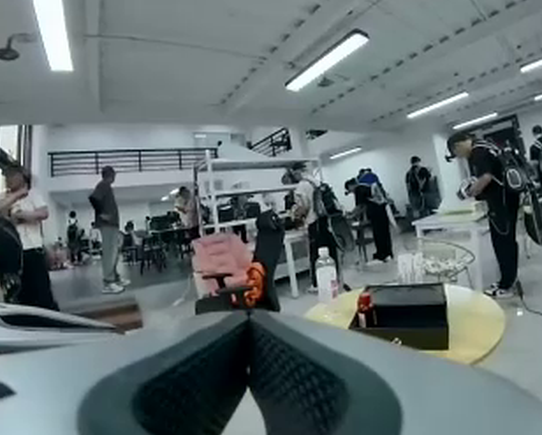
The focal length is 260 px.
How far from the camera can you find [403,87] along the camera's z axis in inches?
160.67

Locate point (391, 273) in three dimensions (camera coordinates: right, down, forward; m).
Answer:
(1.615, 0.777, 3.435)

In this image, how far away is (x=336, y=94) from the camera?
418.1cm

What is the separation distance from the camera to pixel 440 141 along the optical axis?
459.9cm

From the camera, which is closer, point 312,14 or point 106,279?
point 312,14

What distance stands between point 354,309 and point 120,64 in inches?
123.43

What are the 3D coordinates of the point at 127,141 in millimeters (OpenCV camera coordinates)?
(-3055, -1563, 5034)

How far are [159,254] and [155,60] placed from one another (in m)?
3.477

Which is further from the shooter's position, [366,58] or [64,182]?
[64,182]

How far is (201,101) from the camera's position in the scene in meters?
3.691

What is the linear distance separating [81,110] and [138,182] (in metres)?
2.245

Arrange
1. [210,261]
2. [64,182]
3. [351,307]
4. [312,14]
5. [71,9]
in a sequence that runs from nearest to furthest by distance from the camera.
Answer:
[351,307] → [71,9] → [312,14] → [210,261] → [64,182]

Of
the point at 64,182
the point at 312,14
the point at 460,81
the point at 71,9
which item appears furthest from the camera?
the point at 64,182

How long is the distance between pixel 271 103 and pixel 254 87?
1074 mm

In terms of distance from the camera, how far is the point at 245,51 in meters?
2.638

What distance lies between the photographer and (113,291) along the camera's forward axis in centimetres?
321.7

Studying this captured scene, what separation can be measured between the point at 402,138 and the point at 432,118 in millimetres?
700

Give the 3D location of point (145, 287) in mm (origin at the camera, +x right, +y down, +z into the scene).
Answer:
(-1946, 1138, 3889)

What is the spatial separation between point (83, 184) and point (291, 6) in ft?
18.144

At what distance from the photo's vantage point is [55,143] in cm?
491.6

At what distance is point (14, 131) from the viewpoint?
472.2 centimetres

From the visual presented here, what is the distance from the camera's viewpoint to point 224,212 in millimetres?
3479

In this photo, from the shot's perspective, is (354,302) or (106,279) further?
(106,279)
